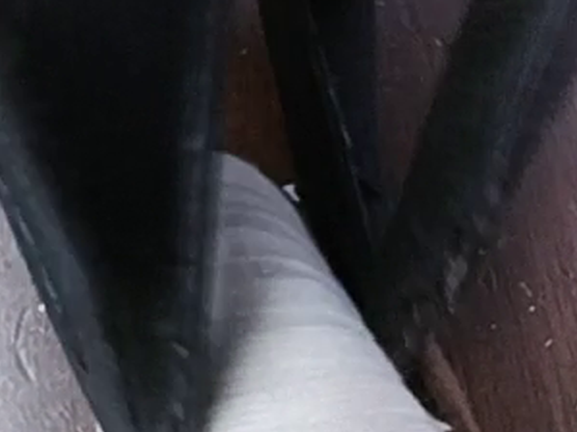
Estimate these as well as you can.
checking depth order, point (348, 311) or point (440, 411) nearer the camera? -> point (348, 311)
For this image, determine the depth of point (539, 350). Answer in centimeters. Digits only. -> 11.6
Give me the range from the camera to point (404, 107). Answer in centimeters. Digits only. -> 12.8
In this picture, how far from the camera is point (381, 247) (centimeters)? Digits only. -> 9.4
How far apart, point to point, are point (340, 130) and point (381, 247) (centimeters)? Digits only. -> 2.0
